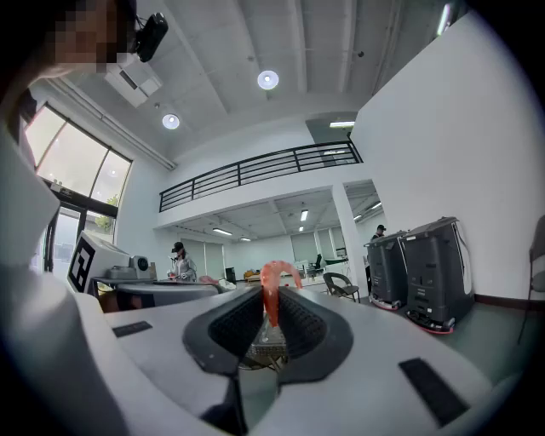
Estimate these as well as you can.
Q: Please tell me whether the point at (x=193, y=123) or the point at (x=226, y=243) is farther from the camera.
A: It's the point at (x=226, y=243).
Q: Checking: how far is the point at (x=341, y=166) from my camera right now in metres? Roughly is fine.
A: It's about 2.5m away.
Q: the depth at the point at (x=345, y=272) in metres? Roughly is fine.
A: About 3.6m from the camera.
Q: More than 2m between the camera and the point at (x=344, y=115)?
A: Yes
Q: Distance of the point at (x=178, y=226) from the lens in metres? Roughly is fine.
A: The depth is 4.0m.
Q: Could you estimate how far the point at (x=374, y=180) is from the camera in metres? Roughly is fine.
A: It's roughly 2.3m from the lens.
